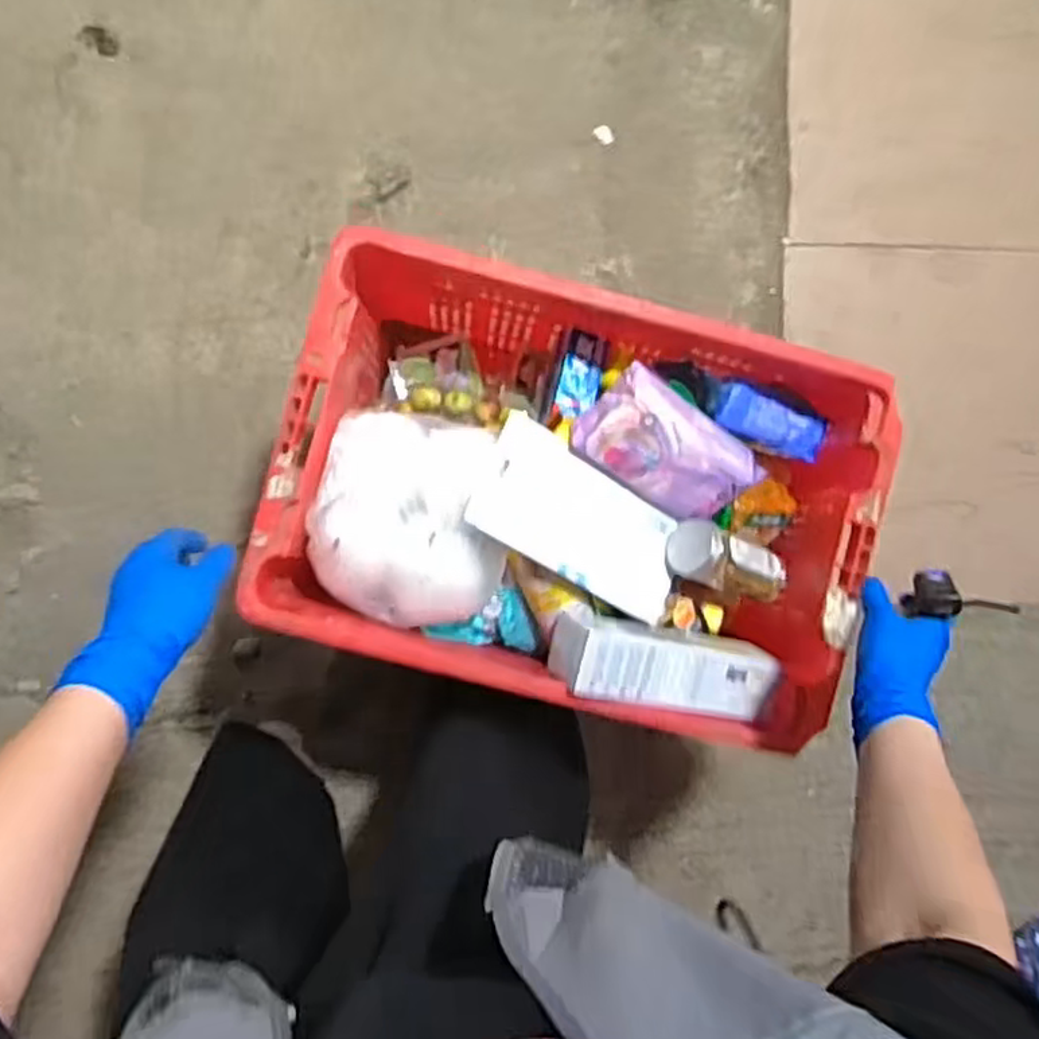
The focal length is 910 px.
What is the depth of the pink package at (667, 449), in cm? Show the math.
Edge pixels: (600, 397), (731, 502)
Actual size ≈ 17.2 cm
Size in pixels = sqrt((731 - 600)^2 + (502 - 397)^2) = 168 px
Depth = focal length * actual size / size in pixels = 910 * 17.2 / 168 = 93.2 cm
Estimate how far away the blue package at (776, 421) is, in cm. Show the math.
Edge pixels: (714, 397), (821, 449)
Actual size ≈ 13.1 cm
Size in pixels = sqrt((821 - 714)^2 + (449 - 397)^2) = 119 px
Depth = focal length * actual size / size in pixels = 910 * 13.1 / 119 = 100.2 cm
